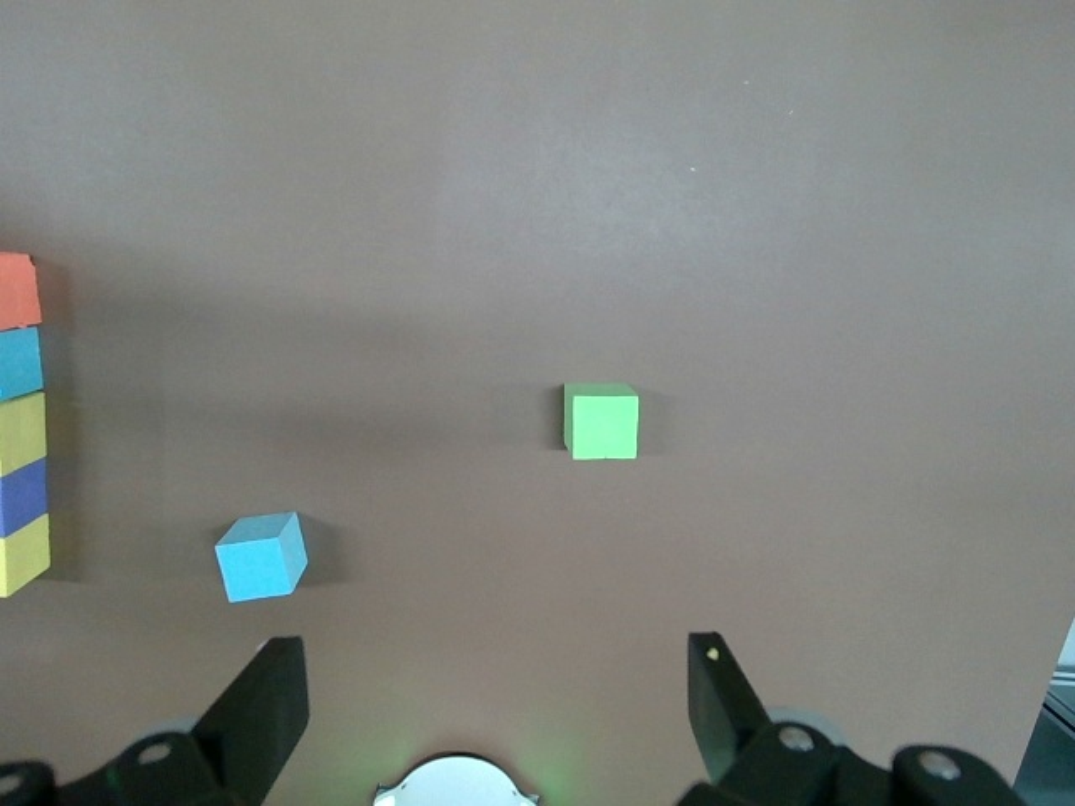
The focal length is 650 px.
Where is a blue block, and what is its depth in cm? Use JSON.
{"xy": [262, 549], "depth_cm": 59.0}
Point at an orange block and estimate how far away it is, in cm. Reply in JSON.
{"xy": [20, 306], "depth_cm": 56.4}
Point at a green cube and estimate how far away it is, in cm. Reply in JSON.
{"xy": [598, 410], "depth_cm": 58.1}
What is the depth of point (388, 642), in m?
0.690
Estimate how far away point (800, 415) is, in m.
0.654
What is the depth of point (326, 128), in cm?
56.5
